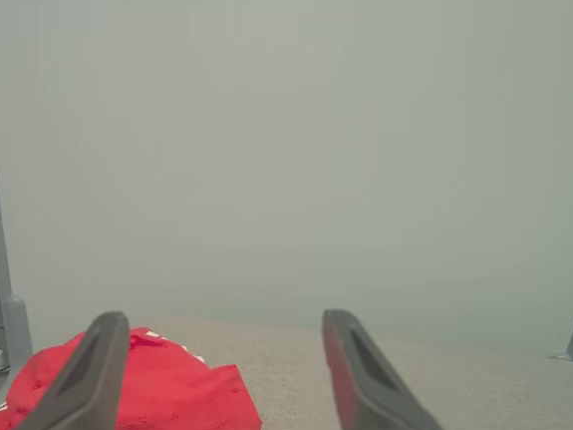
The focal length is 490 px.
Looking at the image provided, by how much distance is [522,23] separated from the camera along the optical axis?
0.698 metres

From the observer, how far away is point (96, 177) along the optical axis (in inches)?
30.75

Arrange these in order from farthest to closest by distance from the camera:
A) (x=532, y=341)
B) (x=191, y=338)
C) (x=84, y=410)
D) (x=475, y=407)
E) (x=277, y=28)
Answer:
(x=532, y=341) → (x=277, y=28) → (x=191, y=338) → (x=475, y=407) → (x=84, y=410)

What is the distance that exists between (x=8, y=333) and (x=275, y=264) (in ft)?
1.756

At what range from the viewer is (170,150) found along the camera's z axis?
0.764 metres

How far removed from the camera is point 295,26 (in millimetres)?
714

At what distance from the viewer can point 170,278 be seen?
2.680 feet

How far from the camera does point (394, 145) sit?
2.440 ft

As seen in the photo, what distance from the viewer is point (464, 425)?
0.375 metres

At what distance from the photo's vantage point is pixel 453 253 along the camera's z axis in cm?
77.5

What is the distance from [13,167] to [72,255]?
0.568 ft

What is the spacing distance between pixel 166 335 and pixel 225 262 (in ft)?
0.991

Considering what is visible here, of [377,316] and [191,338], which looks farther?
[377,316]

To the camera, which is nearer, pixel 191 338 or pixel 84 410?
pixel 84 410

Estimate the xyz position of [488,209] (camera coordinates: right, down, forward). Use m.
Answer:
(0.294, -0.006, 0.756)

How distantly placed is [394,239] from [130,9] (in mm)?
510

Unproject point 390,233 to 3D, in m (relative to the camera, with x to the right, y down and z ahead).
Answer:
(0.157, 0.031, 0.774)

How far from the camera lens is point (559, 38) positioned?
0.700 m

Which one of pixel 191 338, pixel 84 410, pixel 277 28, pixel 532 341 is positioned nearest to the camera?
pixel 84 410

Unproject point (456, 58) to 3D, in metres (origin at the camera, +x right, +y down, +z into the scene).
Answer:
(0.224, -0.205, 0.713)

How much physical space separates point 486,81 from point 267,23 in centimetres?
30.6

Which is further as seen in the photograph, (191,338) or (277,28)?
(277,28)

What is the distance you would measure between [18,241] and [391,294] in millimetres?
643
